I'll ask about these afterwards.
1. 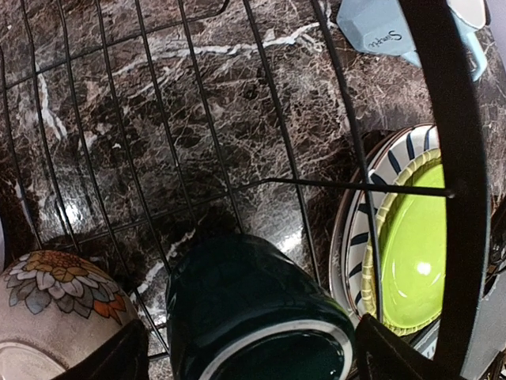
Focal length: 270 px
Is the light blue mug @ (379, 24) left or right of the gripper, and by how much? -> 9.3 cm right, approximately.
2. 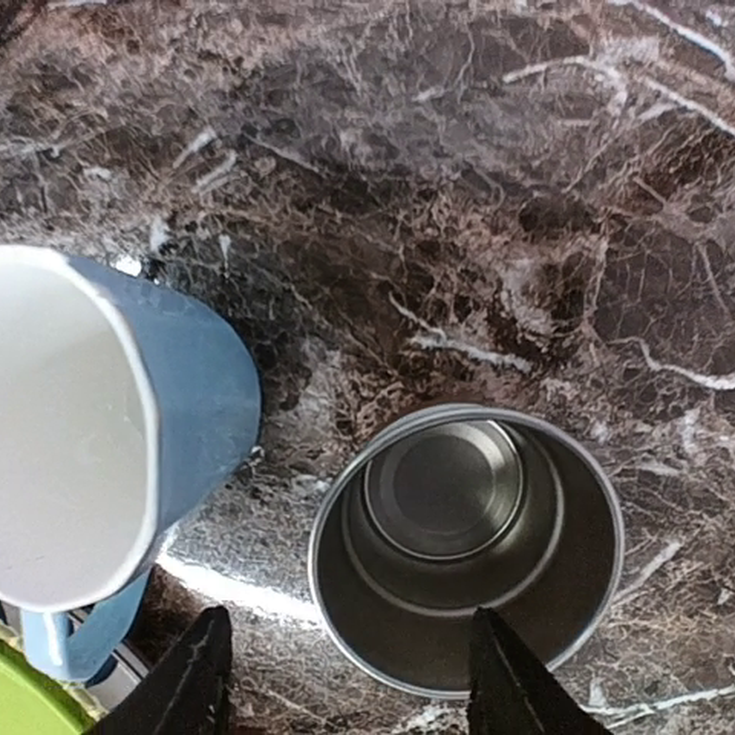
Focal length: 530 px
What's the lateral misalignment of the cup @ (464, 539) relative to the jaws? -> Maybe 4.5 cm right.
